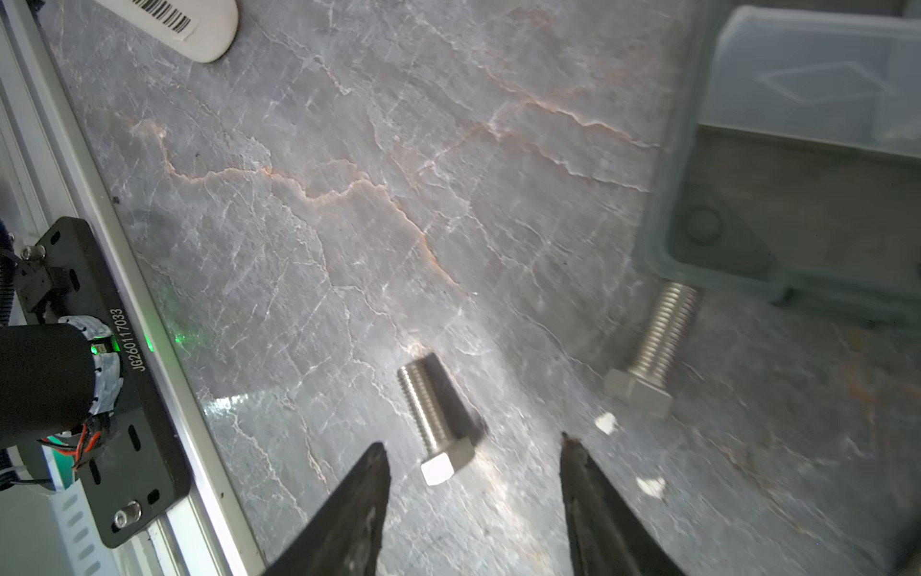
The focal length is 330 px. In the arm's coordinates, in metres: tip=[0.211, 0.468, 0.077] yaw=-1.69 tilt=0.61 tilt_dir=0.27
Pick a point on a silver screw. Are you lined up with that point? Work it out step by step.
Silver screw: pixel (449, 450)
Where the gripper would land if lowered straight down: (503, 399)
Error right in the image ≈ -0.020 m
Error up in the image ≈ -0.016 m
Image right, in the arm's axes = (cos(yaw), sin(yaw)) = (cos(-1.69), sin(-1.69)) = (-0.119, -0.993)
Image up, in the arm's axes = (-sin(yaw), cos(yaw)) = (0.993, -0.119)
Move = error right * image right + error up * image up = -0.020 * (-0.119, -0.993) + (-0.016) * (0.993, -0.119) = (-0.014, 0.022) m
Goal = tip + move = (0.211, 0.468) + (-0.014, 0.022) = (0.197, 0.490) m
Distance to move = sqrt((-0.014)^2 + 0.022^2) = 0.026 m
Lined up (within 0.02 m)? 0.026 >= 0.02, so no
